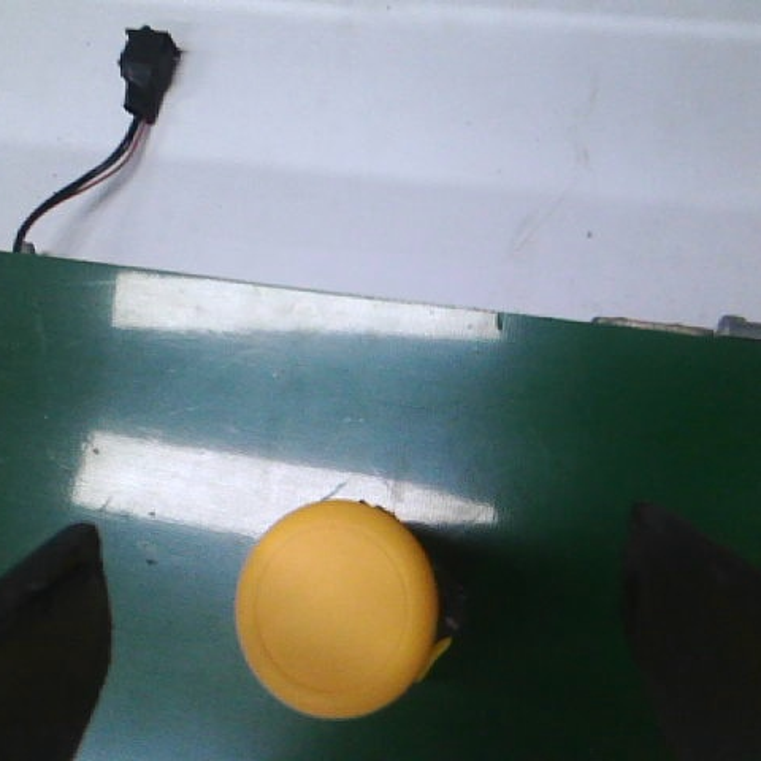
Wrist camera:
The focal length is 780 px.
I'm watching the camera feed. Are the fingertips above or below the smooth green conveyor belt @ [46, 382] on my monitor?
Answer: below
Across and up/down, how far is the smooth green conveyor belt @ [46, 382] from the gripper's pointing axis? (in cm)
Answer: left: 10.0 cm; down: 2.1 cm
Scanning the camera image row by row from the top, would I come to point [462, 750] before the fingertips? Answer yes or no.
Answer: no
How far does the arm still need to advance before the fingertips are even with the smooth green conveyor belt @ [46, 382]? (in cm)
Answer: approx. 12.8 cm
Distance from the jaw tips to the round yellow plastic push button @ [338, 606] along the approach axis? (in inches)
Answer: approx. 0.6 in
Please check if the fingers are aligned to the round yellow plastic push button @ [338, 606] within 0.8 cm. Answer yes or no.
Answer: no
